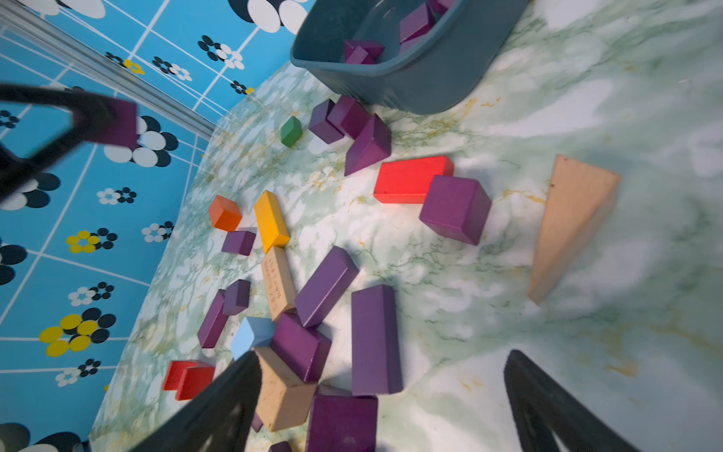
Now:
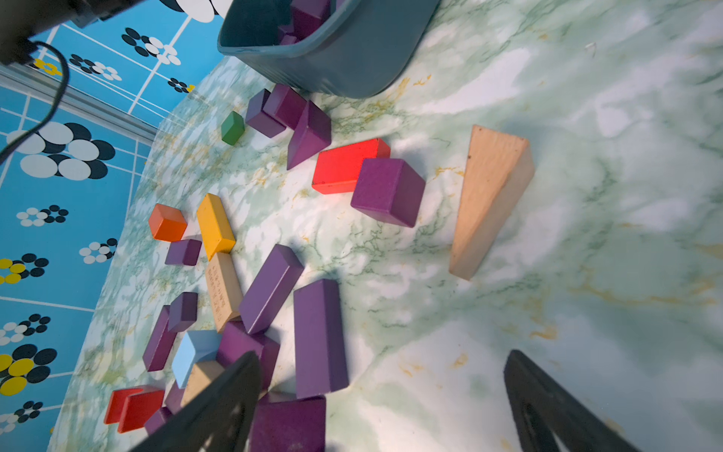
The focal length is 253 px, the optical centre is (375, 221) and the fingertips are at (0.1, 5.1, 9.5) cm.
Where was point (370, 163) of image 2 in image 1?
[441, 180]
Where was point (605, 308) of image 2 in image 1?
[695, 353]
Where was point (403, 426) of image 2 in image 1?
[460, 438]
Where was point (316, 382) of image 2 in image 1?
[372, 382]
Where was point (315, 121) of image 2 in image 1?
[379, 133]
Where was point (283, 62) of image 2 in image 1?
[356, 78]
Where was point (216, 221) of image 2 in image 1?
[273, 217]
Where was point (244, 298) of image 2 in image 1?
[300, 293]
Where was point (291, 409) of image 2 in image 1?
[346, 404]
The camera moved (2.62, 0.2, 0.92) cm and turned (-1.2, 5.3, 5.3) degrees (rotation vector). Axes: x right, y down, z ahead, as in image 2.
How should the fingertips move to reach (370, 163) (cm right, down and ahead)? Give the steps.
In image 1: (441, 180)
Lens distortion: small
Corrected for the turn = (441, 180) rotated by (1.2, -5.3, -5.3) degrees = (413, 171)
Shift in x = 413 - 370 = 43 px
Pixels from centre = 413 - 375 = 38 px
Depth = (focal length · move right - pixels from centre · move ahead) / shift = (253 · 2.62 - 38 · 0.92) / 43 = (662.86 - 34.96) / 43 = 627.9 / 43 = 14.6 cm
Right of the camera ≈ -0.3 cm
Down from the camera ≈ -3.1 cm
Offset = (right, down, depth) - fingertips = (-0.3, -3.1, 14.6) - (0.1, 5.1, 9.5) = (-0.4, -8.2, 5.1) cm
Is that point where the fingertips would close? no
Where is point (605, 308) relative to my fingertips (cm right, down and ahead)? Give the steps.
In image 1: (695, 353)
Lens distortion: small
Corrected for the turn = (695, 353) rotated by (1.2, -5.3, -5.3) degrees = (647, 308)
Shift in x = 647 - 605 = 42 px
Pixels from centre = 647 - 375 = 272 px
Depth = (focal length · move right - pixels from centre · move ahead) / shift = (253 · 2.62 - 272 · 0.92) / 42 = (662.86 - 250.24) / 42 = 412.62 / 42 = 9.8 cm
Right of the camera ≈ 8.9 cm
Down from the camera ≈ 3.2 cm
Offset = (right, down, depth) - fingertips = (8.9, 3.2, 9.8) - (0.1, 5.1, 9.5) = (8.8, -1.9, 0.3) cm
Is that point where the fingertips would close? no
